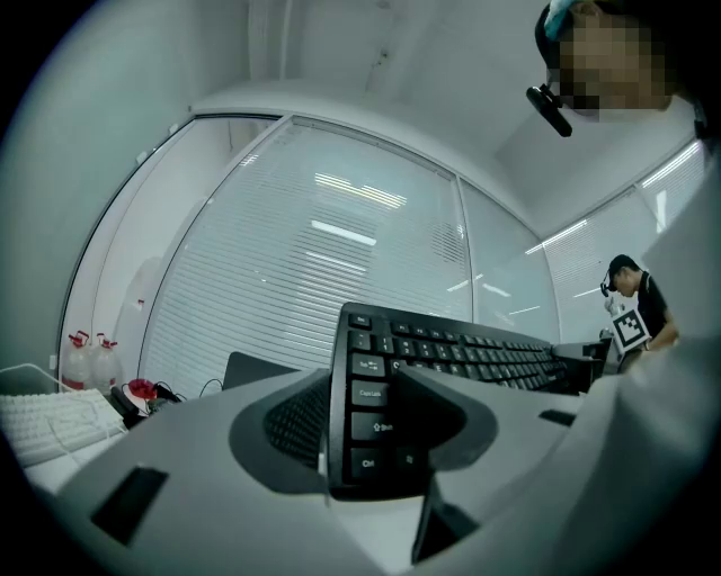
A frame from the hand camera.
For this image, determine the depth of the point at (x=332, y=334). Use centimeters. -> 48 centimetres
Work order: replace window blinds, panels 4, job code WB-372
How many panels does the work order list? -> 4 panels
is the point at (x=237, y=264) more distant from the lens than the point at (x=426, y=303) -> No
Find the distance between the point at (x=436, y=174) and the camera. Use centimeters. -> 96 centimetres
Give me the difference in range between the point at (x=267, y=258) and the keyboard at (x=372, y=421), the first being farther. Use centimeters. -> 40 centimetres
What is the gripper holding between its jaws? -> A black keyboard
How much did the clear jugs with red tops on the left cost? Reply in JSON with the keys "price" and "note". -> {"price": null, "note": "The price can't be told from the photo."}
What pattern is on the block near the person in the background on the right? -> A black and white square code-like pattern
